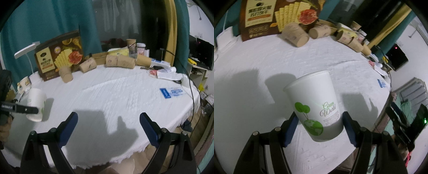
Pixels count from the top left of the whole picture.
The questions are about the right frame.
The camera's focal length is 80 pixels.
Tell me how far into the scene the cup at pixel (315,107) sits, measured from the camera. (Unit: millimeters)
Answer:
81 millimeters from the camera.
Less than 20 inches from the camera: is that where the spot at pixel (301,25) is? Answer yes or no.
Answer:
Yes
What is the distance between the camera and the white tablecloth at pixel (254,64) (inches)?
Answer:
About 6.4 inches.
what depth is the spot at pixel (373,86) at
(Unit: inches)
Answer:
The depth is 13.0 inches.
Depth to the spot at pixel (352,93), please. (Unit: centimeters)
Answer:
I'd say 25.0 centimeters.
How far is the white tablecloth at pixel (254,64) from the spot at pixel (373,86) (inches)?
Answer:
Around 18.5 inches.
